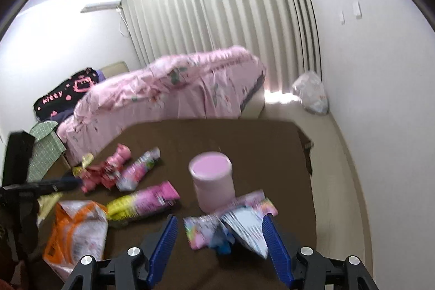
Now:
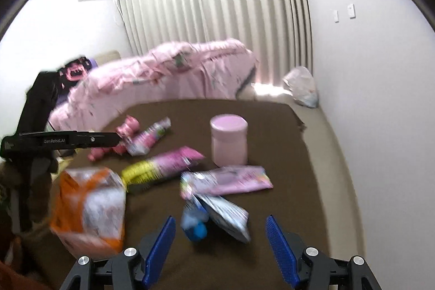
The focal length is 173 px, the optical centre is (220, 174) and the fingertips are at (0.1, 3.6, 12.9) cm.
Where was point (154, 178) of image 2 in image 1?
[131, 216]
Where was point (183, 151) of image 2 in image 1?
[164, 189]
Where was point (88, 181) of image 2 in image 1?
[77, 213]
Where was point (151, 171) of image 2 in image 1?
[128, 209]
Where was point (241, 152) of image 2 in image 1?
[229, 194]
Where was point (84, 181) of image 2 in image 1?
[74, 213]
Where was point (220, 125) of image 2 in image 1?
[199, 171]
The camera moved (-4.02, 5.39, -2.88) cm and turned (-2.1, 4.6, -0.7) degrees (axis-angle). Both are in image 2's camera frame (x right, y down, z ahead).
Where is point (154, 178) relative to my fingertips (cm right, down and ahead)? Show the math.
In image 1: (131, 216)
Lens distortion: too large to triangulate
Depth ≈ 23.5 cm
Right of the camera ≈ -9.5 cm
Down from the camera ≈ 0.6 cm
Offset = (right, down, depth) - fingertips = (-9.5, 0.6, 23.5) - (0.1, 3.6, 12.9) = (-9.6, -3.0, 10.6) cm
If I closed now, would that point be between the fingertips? no
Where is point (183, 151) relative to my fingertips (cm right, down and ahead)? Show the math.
In image 1: (164, 189)
Lens distortion: small
Corrected for the turn = (164, 189) rotated by (2.1, -4.6, 0.7) degrees = (148, 182)
Shift in x = 148 - 183 = -35 px
Pixels from centre = 148 - 220 = -72 px
Depth = (focal length × move right - pixels from centre × move ahead) / shift = (173 × (-4.02) - (-72) × (-2.88)) / (-35) = (-695.46 - 207.36) / (-35) = -902.82 / (-35) = 25.8 cm
Right of the camera ≈ -5.7 cm
Down from the camera ≈ -3.5 cm
Offset = (right, down, depth) - fingertips = (-5.7, -3.5, 25.8) - (0.1, 3.6, 12.9) = (-5.8, -7.1, 12.9) cm
If I closed now, would that point be between the fingertips? no
